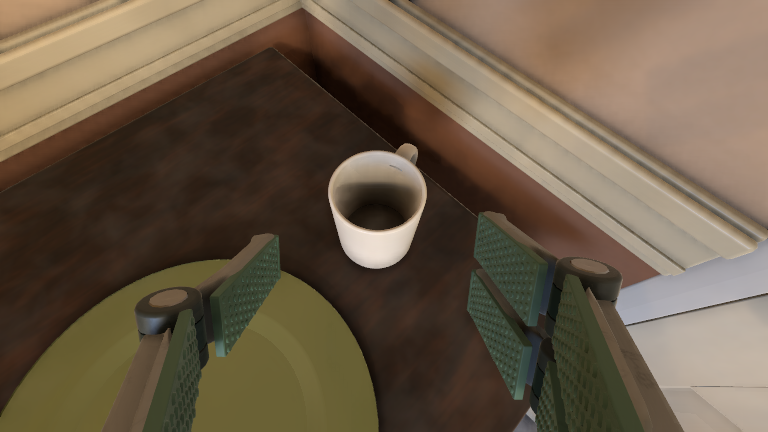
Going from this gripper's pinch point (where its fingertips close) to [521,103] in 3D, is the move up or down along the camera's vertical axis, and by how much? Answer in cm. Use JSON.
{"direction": "up", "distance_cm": 13.6}

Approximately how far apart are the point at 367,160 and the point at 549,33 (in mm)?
185

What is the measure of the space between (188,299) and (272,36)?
51.3 centimetres

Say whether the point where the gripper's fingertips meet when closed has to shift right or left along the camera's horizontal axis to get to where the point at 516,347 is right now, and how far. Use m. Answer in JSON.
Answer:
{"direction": "right", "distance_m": 0.057}

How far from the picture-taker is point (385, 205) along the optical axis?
366 mm

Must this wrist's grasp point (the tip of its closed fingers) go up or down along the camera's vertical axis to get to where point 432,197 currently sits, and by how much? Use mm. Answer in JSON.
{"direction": "up", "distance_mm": 51}

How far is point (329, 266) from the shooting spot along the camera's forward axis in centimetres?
34.0

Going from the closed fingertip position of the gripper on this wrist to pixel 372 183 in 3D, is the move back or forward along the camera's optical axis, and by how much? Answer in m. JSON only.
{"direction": "forward", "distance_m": 0.156}

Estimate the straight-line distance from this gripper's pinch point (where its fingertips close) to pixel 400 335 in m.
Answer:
0.164

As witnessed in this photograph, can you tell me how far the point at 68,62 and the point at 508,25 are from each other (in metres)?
0.446

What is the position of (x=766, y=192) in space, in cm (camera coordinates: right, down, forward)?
(27.4, -1.7, 24.0)

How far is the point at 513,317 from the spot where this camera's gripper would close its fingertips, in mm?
68

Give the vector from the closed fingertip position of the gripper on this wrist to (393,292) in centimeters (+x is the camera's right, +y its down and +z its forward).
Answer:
(1.3, 4.6, 15.8)

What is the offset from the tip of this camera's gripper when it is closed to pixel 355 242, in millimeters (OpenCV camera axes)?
(-20, -7, 109)

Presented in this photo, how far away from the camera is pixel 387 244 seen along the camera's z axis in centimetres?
27.7

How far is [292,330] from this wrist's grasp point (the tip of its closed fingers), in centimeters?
16.7

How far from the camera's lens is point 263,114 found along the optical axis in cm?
42.6

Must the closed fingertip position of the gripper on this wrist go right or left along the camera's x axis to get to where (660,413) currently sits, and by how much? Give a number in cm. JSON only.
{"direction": "right", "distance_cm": 5.7}

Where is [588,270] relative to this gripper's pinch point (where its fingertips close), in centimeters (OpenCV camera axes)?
(7.1, -1.2, -6.3)

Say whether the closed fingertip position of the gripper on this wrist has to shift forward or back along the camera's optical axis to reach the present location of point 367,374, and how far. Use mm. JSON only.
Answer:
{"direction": "forward", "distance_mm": 114}
